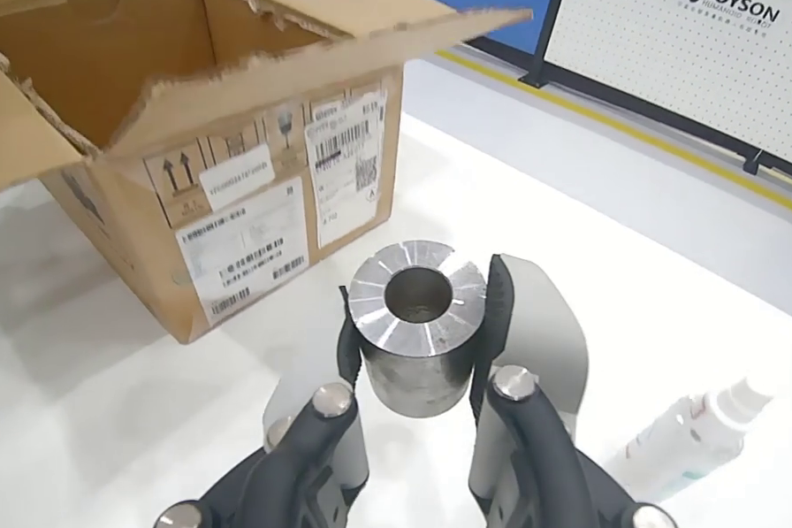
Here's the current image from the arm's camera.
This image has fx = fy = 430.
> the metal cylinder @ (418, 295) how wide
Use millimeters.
about 30mm
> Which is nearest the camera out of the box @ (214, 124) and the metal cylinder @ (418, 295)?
the metal cylinder
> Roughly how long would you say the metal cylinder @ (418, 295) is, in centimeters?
about 5.3cm
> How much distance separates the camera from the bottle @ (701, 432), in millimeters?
about 210mm
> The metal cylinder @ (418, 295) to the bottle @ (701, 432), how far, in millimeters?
about 180mm
